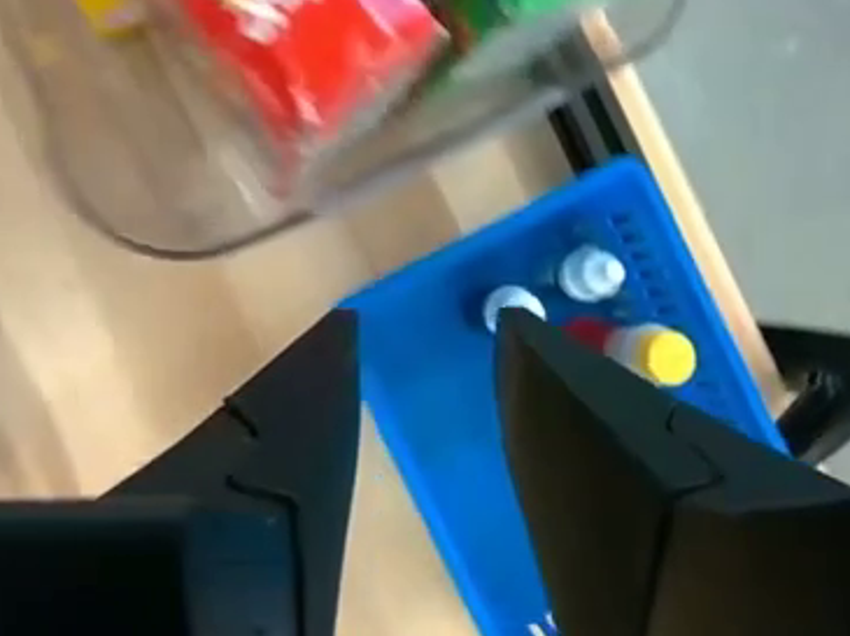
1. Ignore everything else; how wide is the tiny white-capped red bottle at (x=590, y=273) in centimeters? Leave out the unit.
2.2
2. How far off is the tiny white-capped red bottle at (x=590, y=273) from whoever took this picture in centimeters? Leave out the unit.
25.4
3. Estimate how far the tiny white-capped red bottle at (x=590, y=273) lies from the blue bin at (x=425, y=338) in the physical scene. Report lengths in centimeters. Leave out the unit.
6.6
